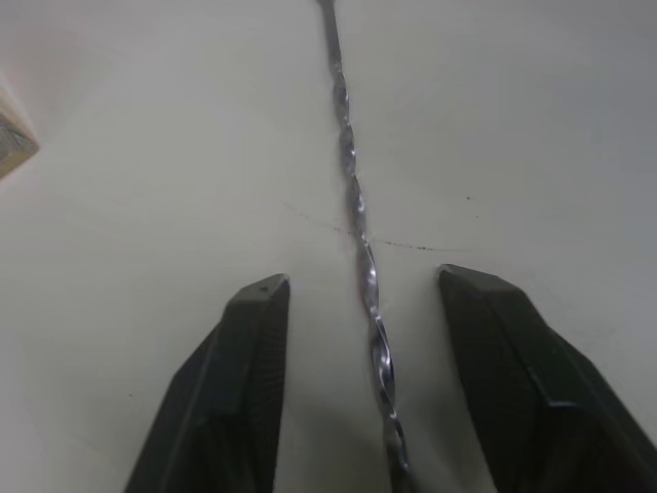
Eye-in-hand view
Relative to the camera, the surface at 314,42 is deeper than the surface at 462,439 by 0.06 m.
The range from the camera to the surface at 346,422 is 0.09 m.
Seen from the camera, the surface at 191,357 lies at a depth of 0.07 m.
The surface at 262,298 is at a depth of 0.08 m.
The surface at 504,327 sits 0.07 m from the camera.
